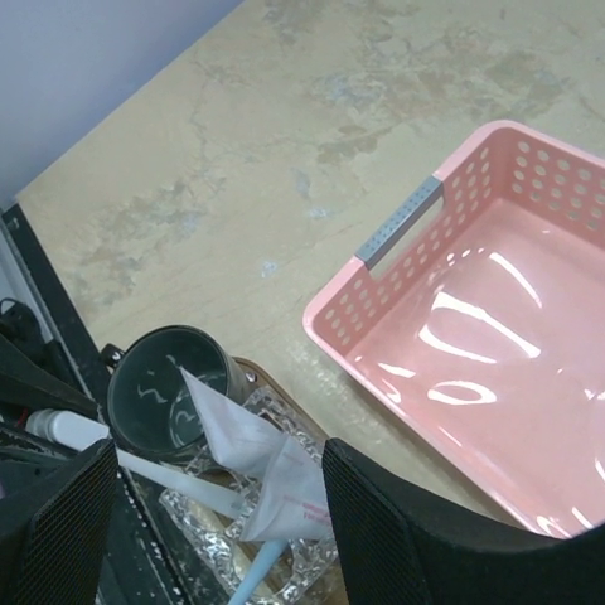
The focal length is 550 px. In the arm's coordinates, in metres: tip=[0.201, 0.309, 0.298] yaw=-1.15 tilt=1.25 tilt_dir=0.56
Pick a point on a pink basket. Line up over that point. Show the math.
Pink basket: pixel (543, 334)
Going straight down, the gripper lands at: (378, 538)
Error right in the image ≈ 0.137 m
Error up in the image ≈ 0.129 m
Image right, in the arm's axes = (cos(yaw), sin(yaw)) = (cos(-1.15), sin(-1.15)) = (0.408, -0.913)
Image up, in the arm's axes = (-sin(yaw), cos(yaw)) = (0.913, 0.408)
Move = error right × image right + error up × image up = 0.137 × (0.408, -0.913) + 0.129 × (0.913, 0.408) = (0.174, -0.072) m
Target = tip + move = (0.201, 0.309) + (0.174, -0.072) = (0.375, 0.237) m
Length of the move = √(0.174² + (-0.072)²) = 0.188 m
Lined up before moving (within 0.02 m)? 0.188 ≥ 0.02, so no
